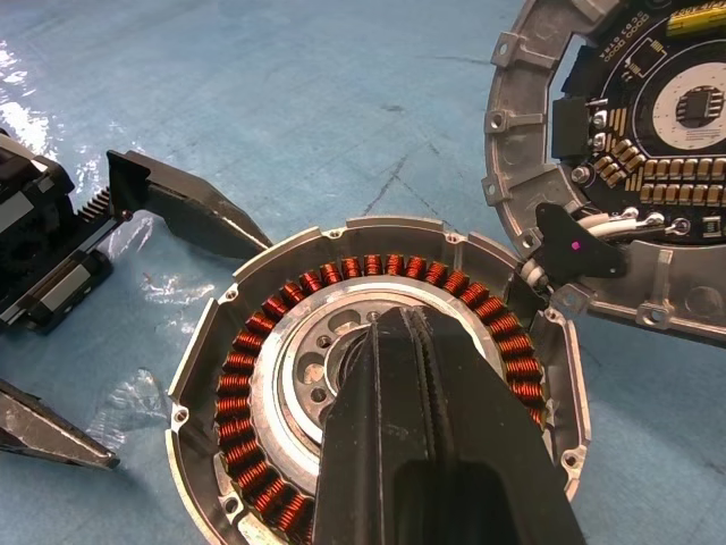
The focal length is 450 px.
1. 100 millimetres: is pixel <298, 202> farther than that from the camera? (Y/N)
Y
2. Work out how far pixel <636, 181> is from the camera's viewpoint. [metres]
0.100
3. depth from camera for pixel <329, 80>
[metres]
0.252
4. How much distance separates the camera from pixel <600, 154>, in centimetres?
10.5
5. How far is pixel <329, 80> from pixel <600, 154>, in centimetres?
18.3
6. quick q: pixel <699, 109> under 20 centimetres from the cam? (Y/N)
Y
